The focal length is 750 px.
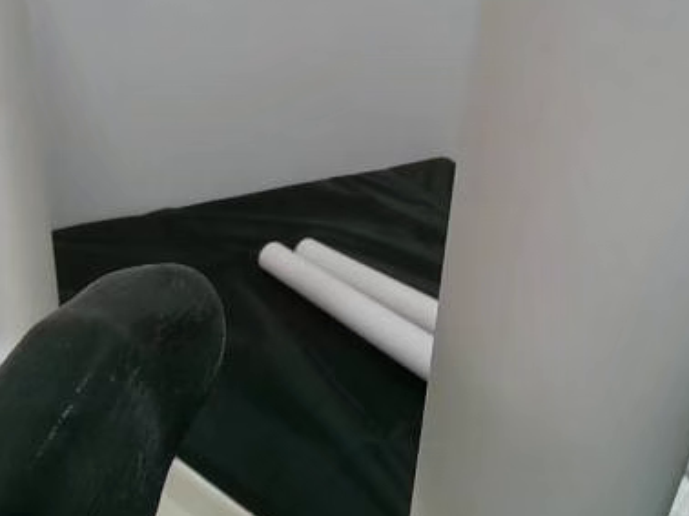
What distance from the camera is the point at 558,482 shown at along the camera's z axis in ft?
0.260

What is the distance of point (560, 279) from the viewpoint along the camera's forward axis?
7.0 cm

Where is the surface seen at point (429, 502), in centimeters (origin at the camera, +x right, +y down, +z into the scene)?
(1.0, 3.0, 9.1)

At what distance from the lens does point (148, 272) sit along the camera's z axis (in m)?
0.091

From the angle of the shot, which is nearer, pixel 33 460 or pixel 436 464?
pixel 33 460

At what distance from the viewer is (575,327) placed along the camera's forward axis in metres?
0.072

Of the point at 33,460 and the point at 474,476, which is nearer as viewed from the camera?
the point at 33,460

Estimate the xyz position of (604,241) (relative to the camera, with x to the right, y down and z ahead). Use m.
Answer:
(0.024, -0.002, 0.068)

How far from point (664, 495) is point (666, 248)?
3.4 cm

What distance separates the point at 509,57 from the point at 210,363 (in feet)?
0.171

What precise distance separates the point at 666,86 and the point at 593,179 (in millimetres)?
10

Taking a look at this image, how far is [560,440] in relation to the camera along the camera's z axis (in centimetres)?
7.7

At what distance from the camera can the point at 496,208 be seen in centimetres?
7.2

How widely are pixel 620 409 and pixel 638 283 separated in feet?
0.047

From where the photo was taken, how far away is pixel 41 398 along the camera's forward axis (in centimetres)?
6.3

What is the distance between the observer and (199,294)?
0.304 feet

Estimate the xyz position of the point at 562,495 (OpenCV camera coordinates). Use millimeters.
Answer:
(24, 26, 80)

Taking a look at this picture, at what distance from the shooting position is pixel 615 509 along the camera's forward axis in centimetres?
8.1

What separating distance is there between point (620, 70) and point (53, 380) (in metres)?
0.057
